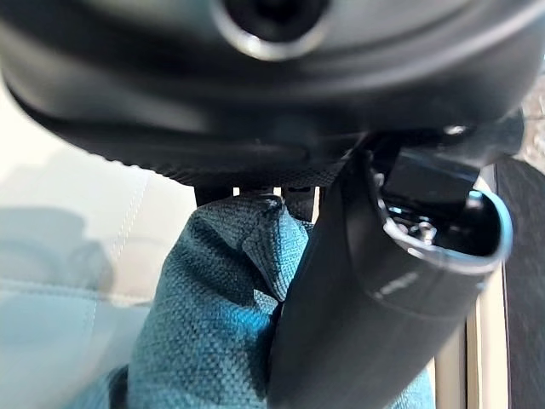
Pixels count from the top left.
[request] What margin of depth does the surface at x=269, y=258 have over the surface at x=368, y=236? Report lengths in inches. Answer in JSON.
[reply] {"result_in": 1.0}
[request] Need the farther of the surface at x=43, y=131 and the surface at x=289, y=391 from the camera. Answer in JSON.
[reply] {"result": "surface at x=43, y=131"}
[request] Estimate the distance between the camera and the surface at x=306, y=307. Report lengths in inches. Answer in JSON.
[reply] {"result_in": 2.6}
[request] Estimate the camera's range to the surface at x=304, y=330. Report lengths in inches. Answer in JSON.
[reply] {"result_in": 2.6}
[request] Say the depth of the surface at x=262, y=240. Report lengths in inches. Answer in JSON.
[reply] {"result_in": 3.0}
[request] Give the 3D distance separating the surface at x=368, y=236 and the surface at x=269, y=258. Report lengths in inches. Answer in JSON.
[reply] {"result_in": 1.3}
